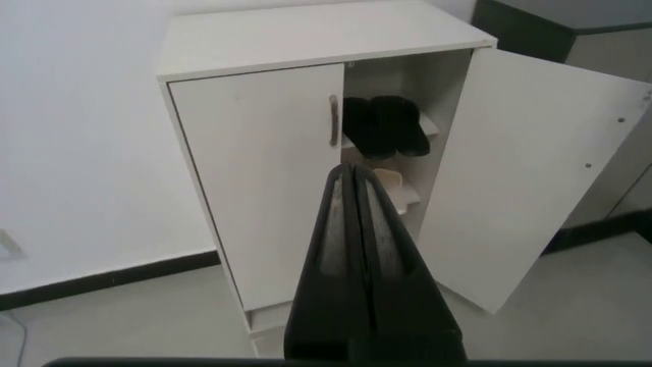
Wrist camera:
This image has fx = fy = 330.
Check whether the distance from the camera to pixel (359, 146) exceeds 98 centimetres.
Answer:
no
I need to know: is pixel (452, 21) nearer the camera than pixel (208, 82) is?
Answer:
no
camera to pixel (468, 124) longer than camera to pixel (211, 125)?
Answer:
yes
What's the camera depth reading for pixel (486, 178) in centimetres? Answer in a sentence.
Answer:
The camera is 63.3 centimetres from pixel (486, 178).
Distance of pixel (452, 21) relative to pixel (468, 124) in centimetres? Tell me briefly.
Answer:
Somewhere around 17.7 centimetres.
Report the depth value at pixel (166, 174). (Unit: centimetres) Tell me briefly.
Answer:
Maybe 81.2 centimetres.
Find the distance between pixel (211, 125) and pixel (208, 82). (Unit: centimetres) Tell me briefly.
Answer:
About 6.2 centimetres apart.
